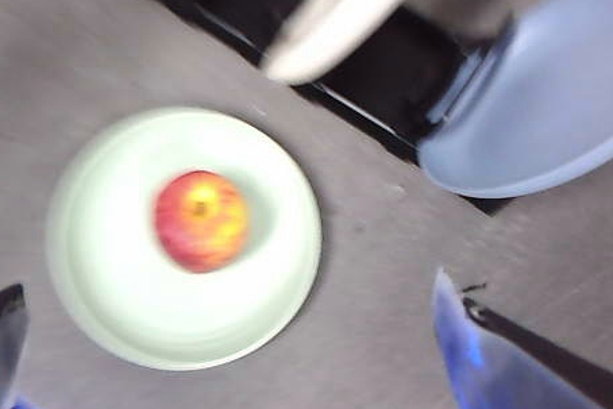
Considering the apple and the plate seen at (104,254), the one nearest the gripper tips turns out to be the apple.
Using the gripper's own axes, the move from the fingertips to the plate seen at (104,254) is 10.1 cm to the left, 14.8 cm down and 30.2 cm forward.
